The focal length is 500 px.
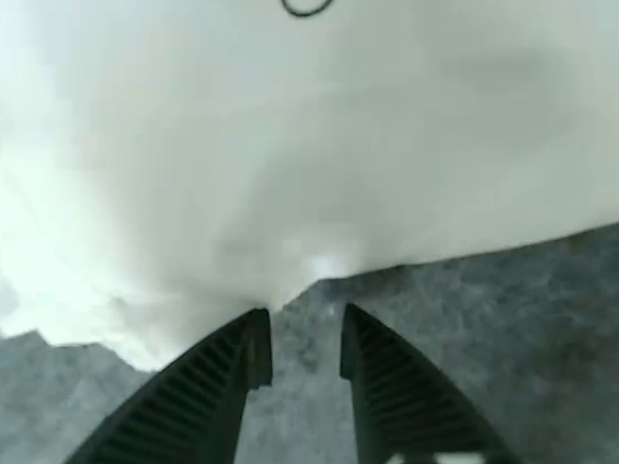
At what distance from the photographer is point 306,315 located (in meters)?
0.134

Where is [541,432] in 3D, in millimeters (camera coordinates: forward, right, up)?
(166, 76, -65)

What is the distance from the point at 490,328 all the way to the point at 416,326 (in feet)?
0.066

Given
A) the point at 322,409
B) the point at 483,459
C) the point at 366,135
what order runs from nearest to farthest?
the point at 483,459
the point at 366,135
the point at 322,409

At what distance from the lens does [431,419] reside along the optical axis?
9.1 centimetres

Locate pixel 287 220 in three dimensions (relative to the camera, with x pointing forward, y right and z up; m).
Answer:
(0.122, -0.005, 0.003)

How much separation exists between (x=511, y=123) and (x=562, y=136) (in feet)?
0.039

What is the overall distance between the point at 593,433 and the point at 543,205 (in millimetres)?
94

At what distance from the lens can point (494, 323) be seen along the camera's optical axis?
140 millimetres

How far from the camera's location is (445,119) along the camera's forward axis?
11.2 cm

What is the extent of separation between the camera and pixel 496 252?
12.9 cm

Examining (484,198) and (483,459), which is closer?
(483,459)

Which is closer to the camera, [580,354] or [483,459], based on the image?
[483,459]

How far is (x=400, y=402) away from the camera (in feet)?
0.313

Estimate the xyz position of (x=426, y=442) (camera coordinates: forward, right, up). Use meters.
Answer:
(0.085, 0.020, -0.036)

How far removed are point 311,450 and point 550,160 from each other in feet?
0.382

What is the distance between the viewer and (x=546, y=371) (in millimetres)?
151

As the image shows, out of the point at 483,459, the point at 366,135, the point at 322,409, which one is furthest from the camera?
the point at 322,409

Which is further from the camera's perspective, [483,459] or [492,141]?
[492,141]

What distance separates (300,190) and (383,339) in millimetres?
40

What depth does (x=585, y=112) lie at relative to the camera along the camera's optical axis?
0.367ft

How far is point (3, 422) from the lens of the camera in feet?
0.526

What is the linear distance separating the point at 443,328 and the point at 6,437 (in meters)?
0.147
